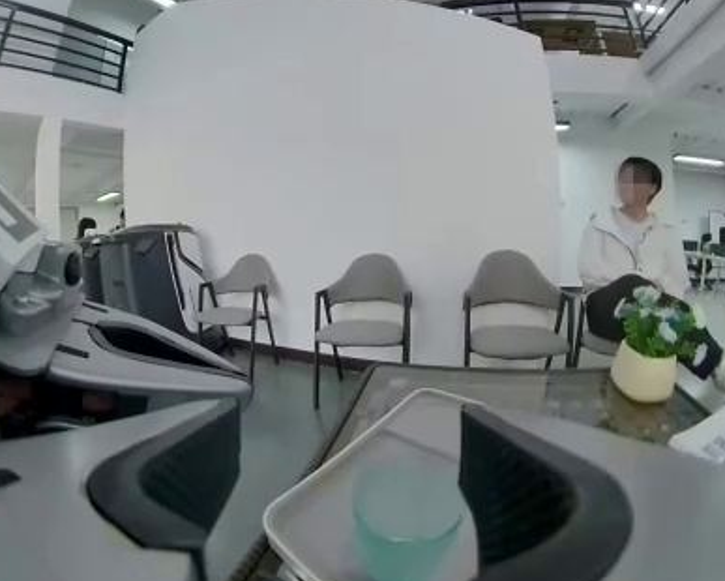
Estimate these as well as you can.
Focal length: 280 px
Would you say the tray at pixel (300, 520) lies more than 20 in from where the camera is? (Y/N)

N

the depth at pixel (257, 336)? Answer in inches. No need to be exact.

82

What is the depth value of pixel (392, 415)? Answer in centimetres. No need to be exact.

39

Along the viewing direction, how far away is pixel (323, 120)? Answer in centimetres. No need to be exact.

162

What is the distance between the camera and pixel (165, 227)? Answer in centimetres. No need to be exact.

168

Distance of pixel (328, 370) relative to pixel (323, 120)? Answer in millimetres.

1671

